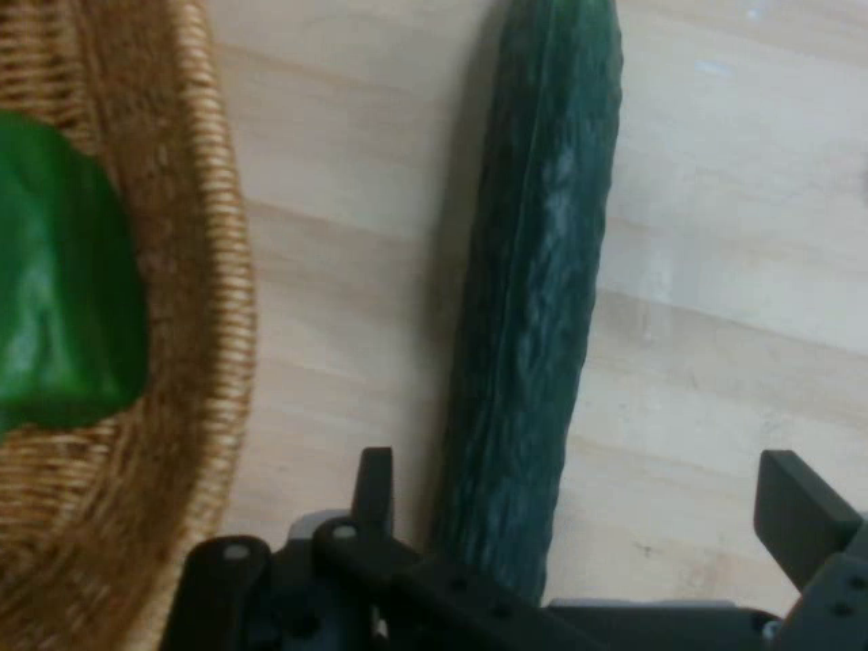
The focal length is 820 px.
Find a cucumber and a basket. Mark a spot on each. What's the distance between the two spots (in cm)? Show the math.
Cucumber: pixel (552, 121), depth ≈ 23.6 cm
Basket: pixel (106, 502), depth ≈ 24.1 cm
Offset in the image plane ≈ 17.0 cm
Depth offset = 24.1 - 23.6 = 0.5 cm
Straight-line distance = sqrt(offset in the image plane^2 + depth offset^2) = sqrt(17.0^2 + 0.5^2) = 17.0 cm
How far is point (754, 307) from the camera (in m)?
0.273
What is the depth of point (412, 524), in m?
0.256
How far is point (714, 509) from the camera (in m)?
0.265
